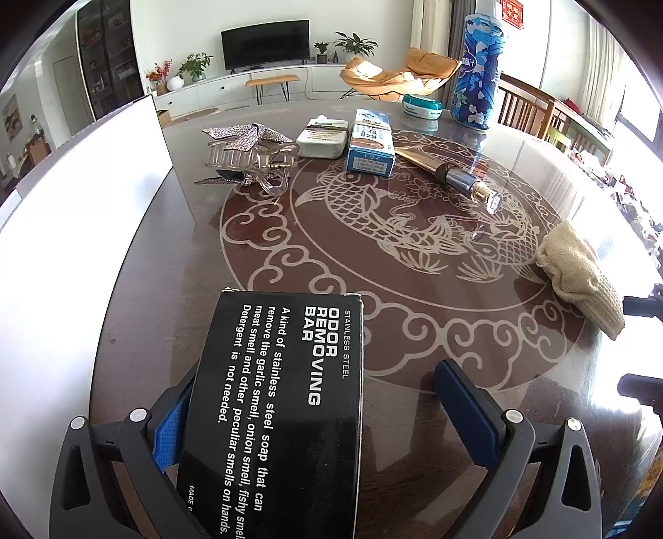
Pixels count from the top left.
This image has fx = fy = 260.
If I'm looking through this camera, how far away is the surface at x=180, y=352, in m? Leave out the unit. 0.125
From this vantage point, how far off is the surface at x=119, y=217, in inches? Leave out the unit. 6.2
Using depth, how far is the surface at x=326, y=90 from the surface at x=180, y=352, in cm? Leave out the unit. 289.1
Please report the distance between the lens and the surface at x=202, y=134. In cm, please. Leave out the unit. 32.4
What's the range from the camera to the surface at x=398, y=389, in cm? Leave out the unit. 11.6
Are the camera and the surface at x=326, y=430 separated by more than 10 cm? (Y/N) N
